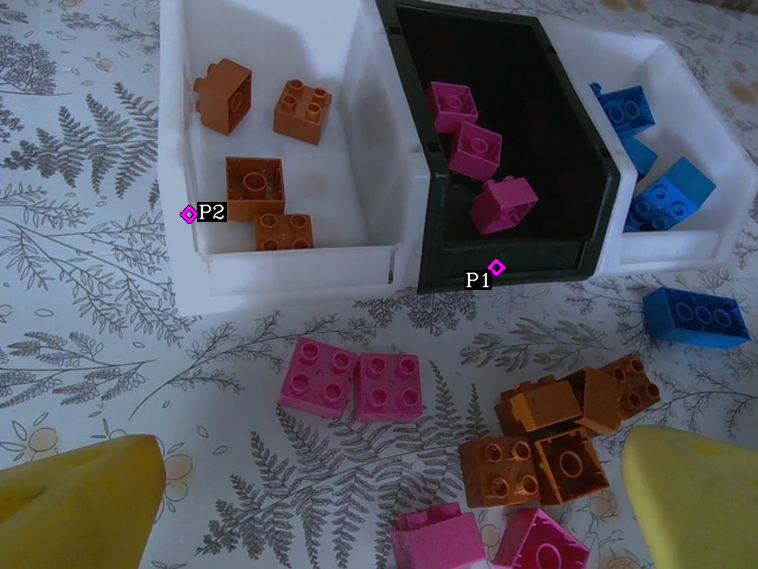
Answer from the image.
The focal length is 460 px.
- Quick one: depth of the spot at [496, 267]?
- The spot at [496, 267] sits about 265 mm away.
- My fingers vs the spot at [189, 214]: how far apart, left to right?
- 85 mm to the left or so.
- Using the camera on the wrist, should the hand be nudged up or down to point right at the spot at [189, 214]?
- Move up in the image.
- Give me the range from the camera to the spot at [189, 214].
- Depth: 198 mm.
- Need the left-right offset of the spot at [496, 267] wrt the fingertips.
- 63 mm to the right to line up with the spot at [496, 267].
